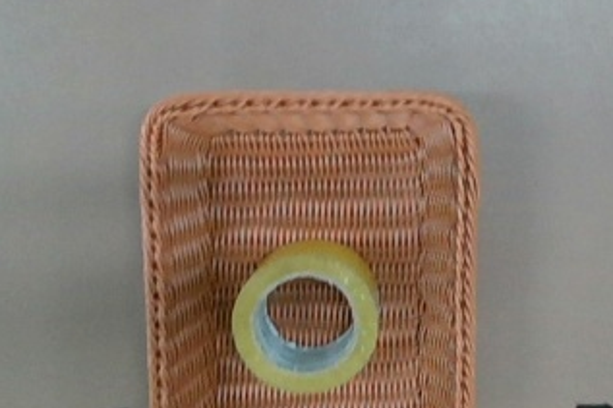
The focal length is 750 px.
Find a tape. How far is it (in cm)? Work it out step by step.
Position in the image: (254, 327)
Opposite edges: (305, 242), (305, 393)
Span in the image = 393 - 242 = 151 px
Actual span: about 11.5 cm
Depth = focal length * actual span / span in the image = 750 * 11.5 / 151 = 57.1 cm
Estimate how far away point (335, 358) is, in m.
0.584
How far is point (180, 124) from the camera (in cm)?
56.6
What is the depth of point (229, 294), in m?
0.615
